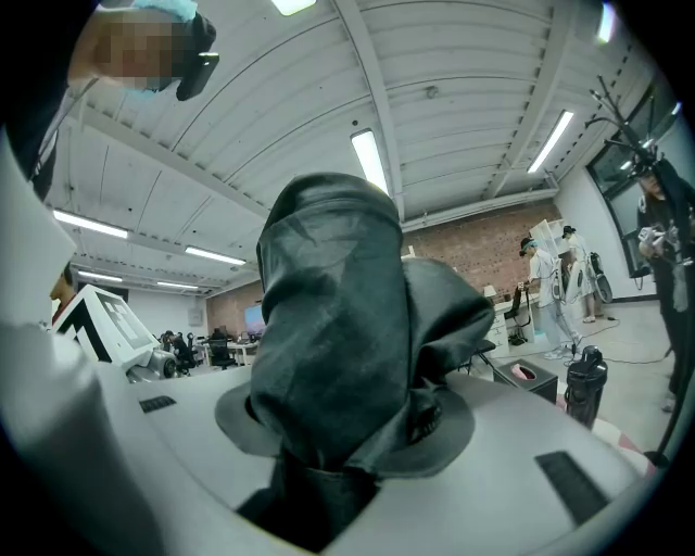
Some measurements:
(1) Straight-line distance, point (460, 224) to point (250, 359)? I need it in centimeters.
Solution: 635.4 cm
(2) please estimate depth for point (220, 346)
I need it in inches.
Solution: 141.5 in
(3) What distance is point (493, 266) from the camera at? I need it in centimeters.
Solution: 259.3 cm
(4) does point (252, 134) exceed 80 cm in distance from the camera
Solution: Yes
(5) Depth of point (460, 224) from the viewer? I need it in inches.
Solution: 116.6 in
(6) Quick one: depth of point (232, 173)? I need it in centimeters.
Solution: 160.3 cm
